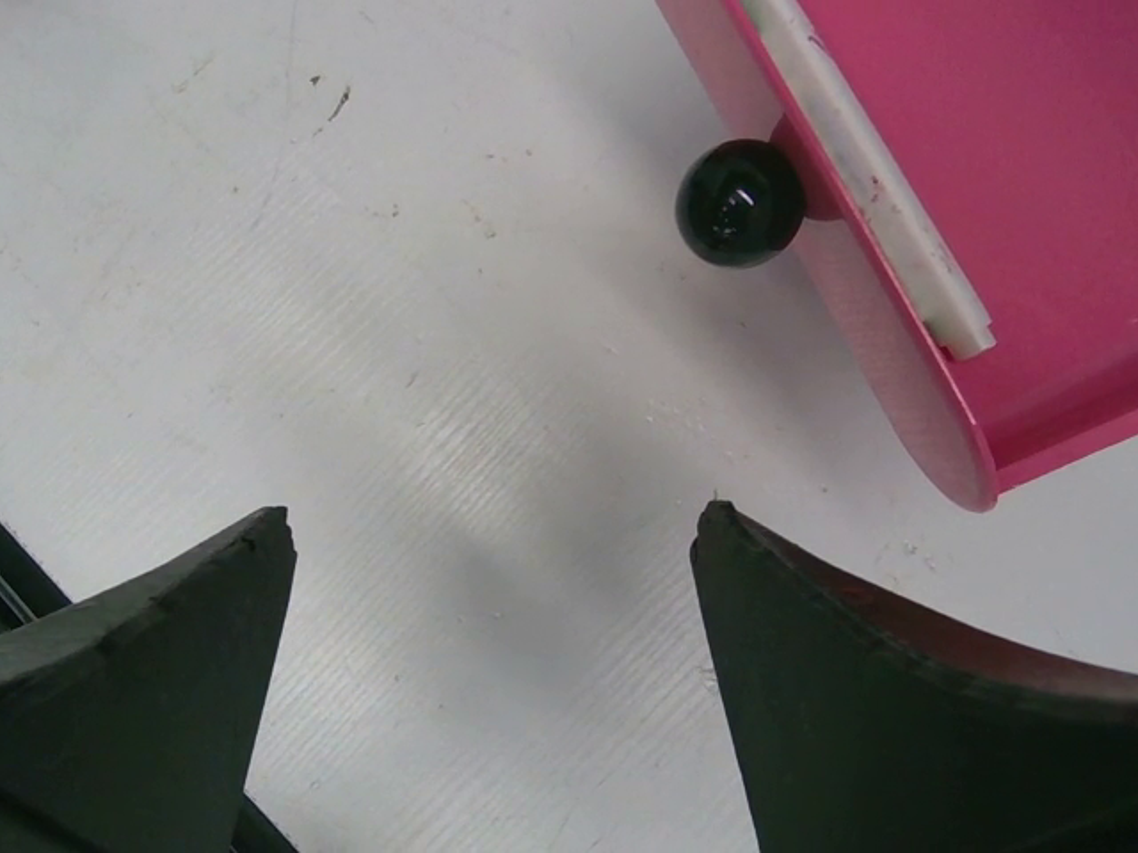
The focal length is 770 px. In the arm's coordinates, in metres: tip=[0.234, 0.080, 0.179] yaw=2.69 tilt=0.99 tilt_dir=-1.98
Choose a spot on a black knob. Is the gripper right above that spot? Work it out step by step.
Black knob: at (740, 199)
Going straight down, the gripper lands at: (522, 520)
Error right in the image ≈ 0.057 m
Error up in the image ≈ 0.075 m
Image right, in the arm's axes = (cos(yaw), sin(yaw)) = (cos(2.69), sin(2.69)) = (-0.900, 0.436)
Image up, in the arm's axes = (-sin(yaw), cos(yaw)) = (-0.436, -0.900)
Move = error right × image right + error up × image up = 0.057 × (-0.900, 0.436) + 0.075 × (-0.436, -0.900) = (-0.084, -0.043) m
Target = tip + move = (0.234, 0.080) + (-0.084, -0.043) = (0.150, 0.037) m
Length of the move = √((-0.084)² + (-0.043)²) = 0.094 m
Lined up (within 0.02 m)? 0.094 ≥ 0.02, so no
